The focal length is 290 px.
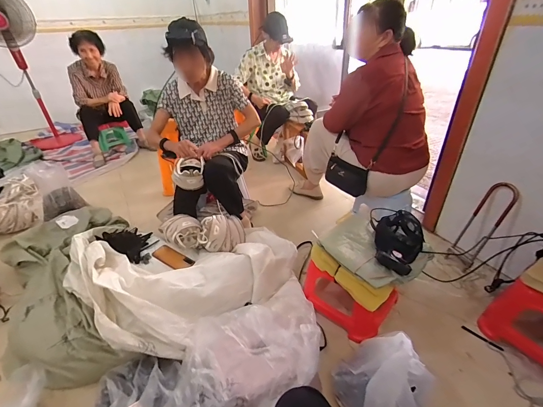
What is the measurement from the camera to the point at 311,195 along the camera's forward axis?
178.1 centimetres

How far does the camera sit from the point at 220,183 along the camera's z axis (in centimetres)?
125.8

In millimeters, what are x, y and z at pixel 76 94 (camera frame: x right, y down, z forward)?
(-1580, -884, 2323)

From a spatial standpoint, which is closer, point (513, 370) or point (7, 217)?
point (513, 370)

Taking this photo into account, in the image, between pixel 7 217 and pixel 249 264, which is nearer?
pixel 249 264

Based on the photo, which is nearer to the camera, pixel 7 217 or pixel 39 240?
pixel 39 240

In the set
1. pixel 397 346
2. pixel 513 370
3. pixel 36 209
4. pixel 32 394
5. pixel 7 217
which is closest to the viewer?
pixel 397 346

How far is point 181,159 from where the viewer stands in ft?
4.03

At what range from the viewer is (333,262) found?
3.065 feet

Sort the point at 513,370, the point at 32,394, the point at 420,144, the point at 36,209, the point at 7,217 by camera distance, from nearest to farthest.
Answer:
the point at 32,394 < the point at 513,370 < the point at 420,144 < the point at 7,217 < the point at 36,209

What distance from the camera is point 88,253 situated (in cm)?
97.0

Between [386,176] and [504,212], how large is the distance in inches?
19.35

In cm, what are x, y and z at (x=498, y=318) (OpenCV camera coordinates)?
(79.0, 40.2, 99.9)

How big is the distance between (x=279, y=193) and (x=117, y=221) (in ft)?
3.37

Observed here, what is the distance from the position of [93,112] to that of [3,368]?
202.0cm

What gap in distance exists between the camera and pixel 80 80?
7.596 feet

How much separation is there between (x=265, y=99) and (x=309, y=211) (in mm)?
990

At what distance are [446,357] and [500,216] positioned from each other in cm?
65.9

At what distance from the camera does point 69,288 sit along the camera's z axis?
0.96 meters

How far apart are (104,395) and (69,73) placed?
2.44 m

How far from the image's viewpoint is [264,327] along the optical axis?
82.9cm

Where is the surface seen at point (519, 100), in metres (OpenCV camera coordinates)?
(0.650, -0.271, 0.752)

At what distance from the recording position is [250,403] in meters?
0.69
